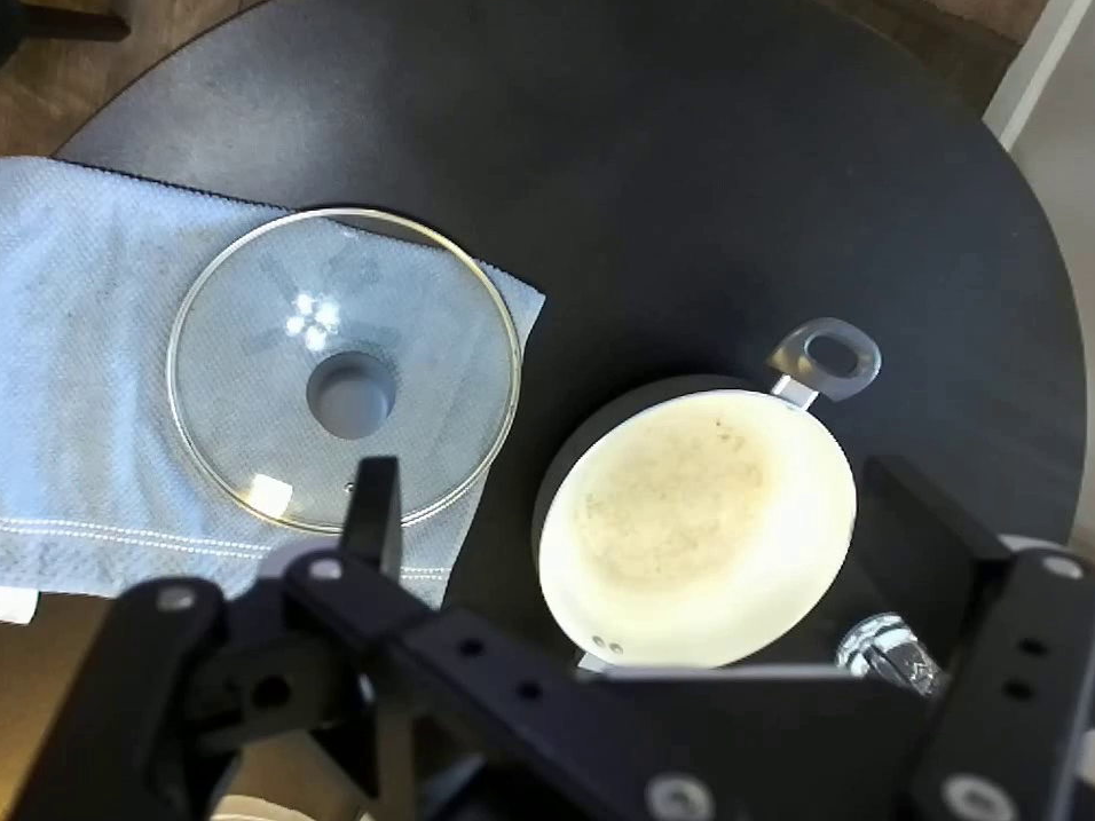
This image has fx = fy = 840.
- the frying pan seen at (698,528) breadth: 26.5 cm
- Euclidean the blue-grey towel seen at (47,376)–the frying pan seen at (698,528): 54.4 cm
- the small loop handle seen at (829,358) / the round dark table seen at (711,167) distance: 18.2 cm
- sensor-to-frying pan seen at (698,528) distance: 75.0 cm
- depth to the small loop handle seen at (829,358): 67.3 cm
